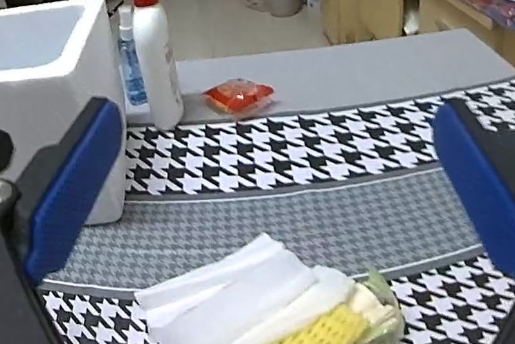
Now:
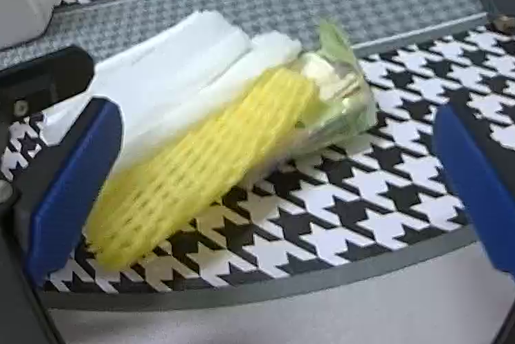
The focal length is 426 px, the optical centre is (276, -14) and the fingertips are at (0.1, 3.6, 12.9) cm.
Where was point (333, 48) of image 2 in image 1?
[377, 284]
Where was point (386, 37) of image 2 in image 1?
[414, 261]
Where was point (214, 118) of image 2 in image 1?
[293, 336]
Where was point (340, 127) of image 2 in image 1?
[379, 341]
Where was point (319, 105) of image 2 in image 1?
[367, 330]
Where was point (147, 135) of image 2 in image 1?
[241, 343]
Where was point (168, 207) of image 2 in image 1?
out of view
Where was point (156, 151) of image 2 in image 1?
out of view
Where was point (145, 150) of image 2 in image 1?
out of view
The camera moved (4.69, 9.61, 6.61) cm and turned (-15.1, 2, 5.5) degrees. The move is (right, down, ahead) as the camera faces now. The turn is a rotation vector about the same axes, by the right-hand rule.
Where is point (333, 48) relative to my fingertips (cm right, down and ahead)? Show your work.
In image 1: (377, 284)
Lens distortion: too large to triangulate
Estimated depth ≈ 20.7 cm
Right of the camera = (x − centre x) × depth ÷ focal length = (333 − 276) × 20.7 ÷ 426 = 2.8 cm
Down from the camera = (y − centre y) × depth ÷ focal length = (48 − (-14)) × 20.7 ÷ 426 = 3.0 cm
Offset = (right, down, depth) − fingertips = (2.8, 3.0, 20.7) − (0.1, 3.6, 12.9) = (2.7, -0.6, 7.8) cm
Between the fingers? no
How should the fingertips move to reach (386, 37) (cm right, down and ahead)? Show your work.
In image 1: (414, 261)
Lens distortion: too large to triangulate
Estimated depth ≈ 25.4 cm
Right of the camera ≈ 6.7 cm
Down from the camera ≈ 3.1 cm
Offset = (right, down, depth) − fingertips = (6.7, 3.1, 25.4) − (0.1, 3.6, 12.9) = (6.6, -0.5, 12.5) cm
Between the fingers? no
